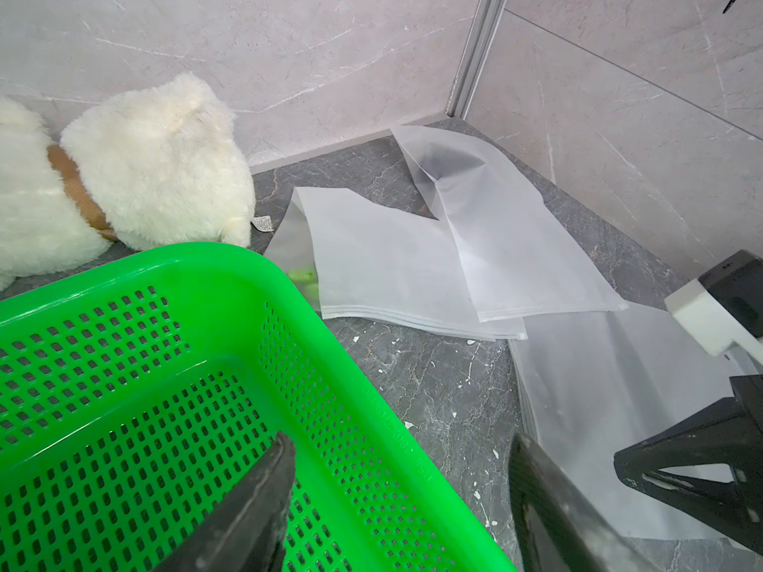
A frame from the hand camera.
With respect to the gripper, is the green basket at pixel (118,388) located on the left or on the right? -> Left.
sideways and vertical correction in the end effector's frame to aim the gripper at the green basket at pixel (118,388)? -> 20.4 cm left and 9.0 cm down.
